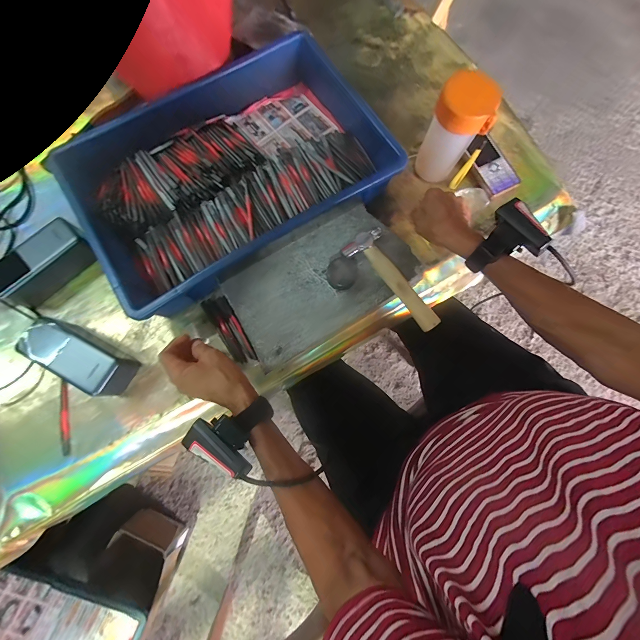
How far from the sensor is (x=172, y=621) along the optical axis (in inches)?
30.84

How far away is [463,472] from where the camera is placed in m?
0.272

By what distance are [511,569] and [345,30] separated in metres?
0.787

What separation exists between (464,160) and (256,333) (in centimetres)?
43.2

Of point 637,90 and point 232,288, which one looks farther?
point 637,90

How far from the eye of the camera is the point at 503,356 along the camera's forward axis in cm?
45.4

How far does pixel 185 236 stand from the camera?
1.362 feet

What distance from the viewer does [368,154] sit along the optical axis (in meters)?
0.454

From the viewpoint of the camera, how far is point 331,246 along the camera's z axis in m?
0.390

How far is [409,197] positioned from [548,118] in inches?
45.11

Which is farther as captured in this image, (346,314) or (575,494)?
(346,314)

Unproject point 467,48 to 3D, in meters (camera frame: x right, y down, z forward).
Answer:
(0.681, -1.257, 1.327)

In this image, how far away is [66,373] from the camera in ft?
1.173

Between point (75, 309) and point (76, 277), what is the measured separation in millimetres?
53

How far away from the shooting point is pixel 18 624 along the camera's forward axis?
0.614m

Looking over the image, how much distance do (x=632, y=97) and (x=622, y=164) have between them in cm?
33.1

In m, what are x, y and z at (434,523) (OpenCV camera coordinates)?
(0.099, 0.175, 0.247)

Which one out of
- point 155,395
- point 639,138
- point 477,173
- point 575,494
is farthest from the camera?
point 639,138

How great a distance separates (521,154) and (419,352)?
0.368 meters

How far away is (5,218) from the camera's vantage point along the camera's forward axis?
446 mm

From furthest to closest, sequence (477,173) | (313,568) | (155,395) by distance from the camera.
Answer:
(477,173) → (155,395) → (313,568)

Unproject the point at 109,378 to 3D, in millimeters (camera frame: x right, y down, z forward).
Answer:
(-263, 73, 357)

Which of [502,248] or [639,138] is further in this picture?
[639,138]
